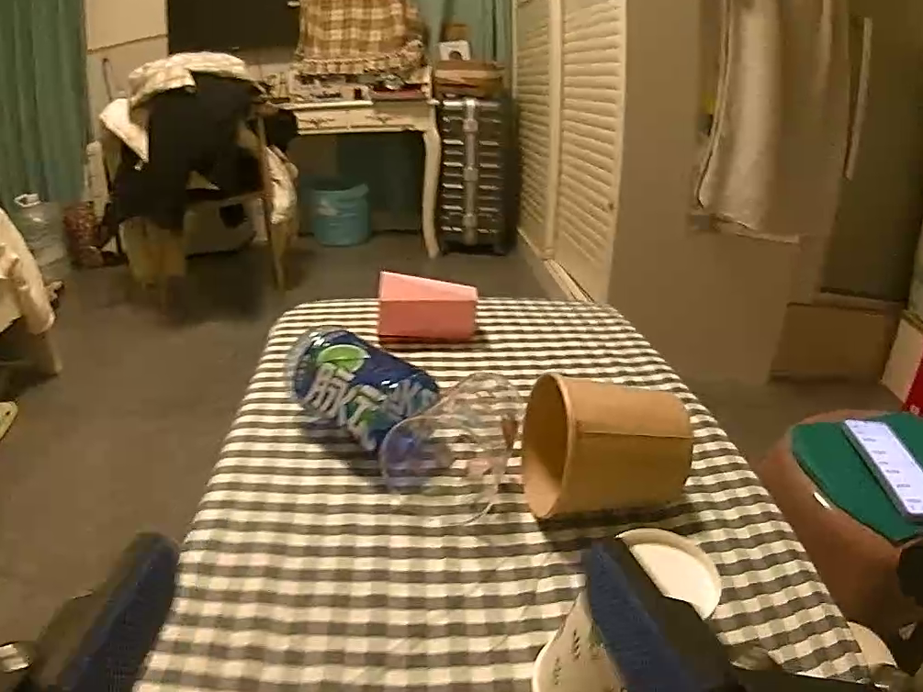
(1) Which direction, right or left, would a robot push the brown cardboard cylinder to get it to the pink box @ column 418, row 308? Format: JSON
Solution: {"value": "left"}
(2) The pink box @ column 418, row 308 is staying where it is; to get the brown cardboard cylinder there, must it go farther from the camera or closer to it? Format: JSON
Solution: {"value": "farther"}
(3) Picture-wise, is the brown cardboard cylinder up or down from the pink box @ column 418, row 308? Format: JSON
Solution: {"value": "down"}
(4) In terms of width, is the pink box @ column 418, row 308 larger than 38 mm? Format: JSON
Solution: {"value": true}
